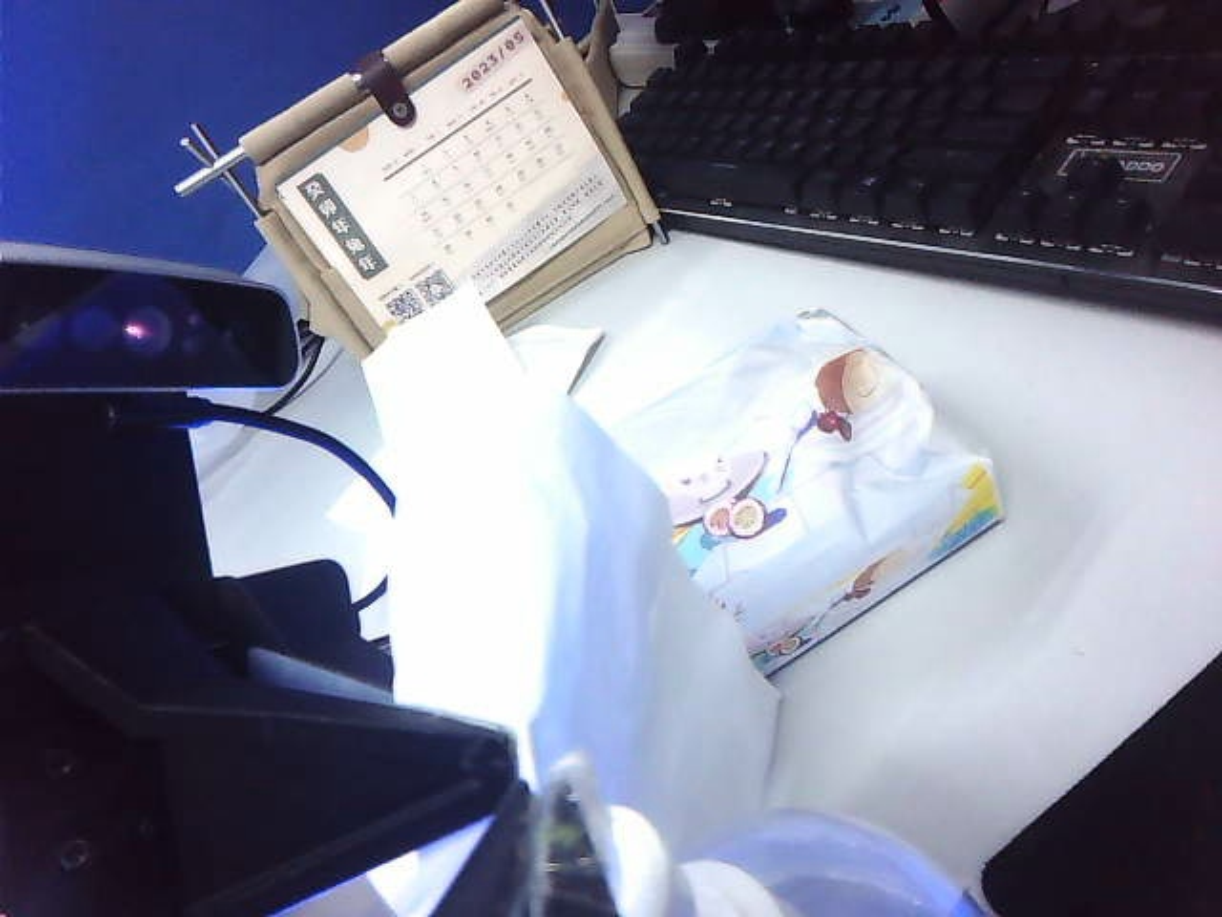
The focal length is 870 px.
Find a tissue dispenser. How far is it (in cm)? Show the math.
Location: (821, 478)
Edge pixels: (731, 352), (890, 593)
Apparent size = sqrt((890 - 731)^2 + (593 - 352)^2) = 289 px
True size ≈ 9.7 cm
Distance = focal length * true size / apparent size = 870 * 9.7 / 289 = 29.2 cm
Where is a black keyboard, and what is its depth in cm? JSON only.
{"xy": [919, 113], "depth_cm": 40.8}
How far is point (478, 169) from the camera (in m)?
0.483
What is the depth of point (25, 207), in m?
0.560
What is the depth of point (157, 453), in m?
0.179
